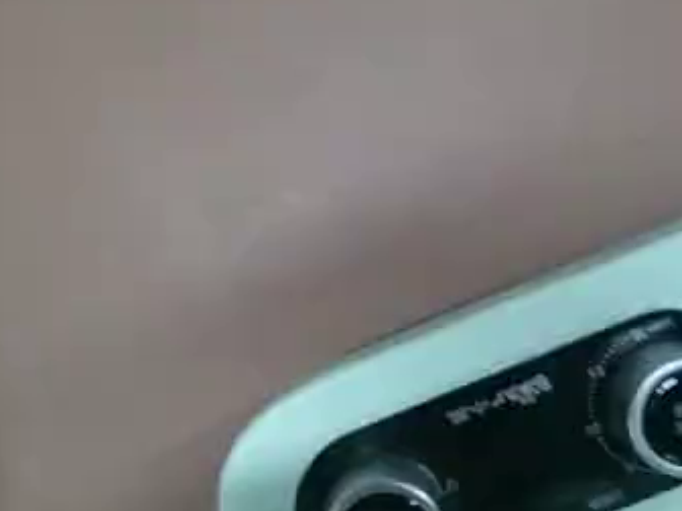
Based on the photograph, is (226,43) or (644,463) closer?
(644,463)

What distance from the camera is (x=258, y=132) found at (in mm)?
265

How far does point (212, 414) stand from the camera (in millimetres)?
269

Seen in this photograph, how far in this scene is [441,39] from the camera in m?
0.260

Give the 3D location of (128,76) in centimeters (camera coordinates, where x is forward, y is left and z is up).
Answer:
(26.7, 6.8, 5.8)

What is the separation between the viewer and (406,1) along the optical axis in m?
0.260

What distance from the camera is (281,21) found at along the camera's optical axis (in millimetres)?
263

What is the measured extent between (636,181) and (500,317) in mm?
81

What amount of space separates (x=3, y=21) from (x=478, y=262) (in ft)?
0.566

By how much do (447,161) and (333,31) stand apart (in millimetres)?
55

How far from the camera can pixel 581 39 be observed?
0.256m

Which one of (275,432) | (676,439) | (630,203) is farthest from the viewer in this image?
(630,203)

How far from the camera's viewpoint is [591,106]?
0.257m

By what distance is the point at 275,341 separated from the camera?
0.267m

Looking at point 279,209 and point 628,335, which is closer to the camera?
point 628,335

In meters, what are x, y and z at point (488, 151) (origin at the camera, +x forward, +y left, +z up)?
(0.260, -0.049, 0.034)

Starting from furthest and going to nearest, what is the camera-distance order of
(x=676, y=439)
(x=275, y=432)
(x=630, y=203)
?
(x=630, y=203) → (x=275, y=432) → (x=676, y=439)

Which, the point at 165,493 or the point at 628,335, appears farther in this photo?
the point at 165,493

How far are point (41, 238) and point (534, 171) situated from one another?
0.543 ft

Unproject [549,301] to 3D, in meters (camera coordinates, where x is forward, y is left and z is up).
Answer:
(0.211, -0.057, -0.013)

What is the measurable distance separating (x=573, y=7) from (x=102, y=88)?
15.5 cm

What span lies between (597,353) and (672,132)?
0.294 ft

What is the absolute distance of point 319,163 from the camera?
0.866ft
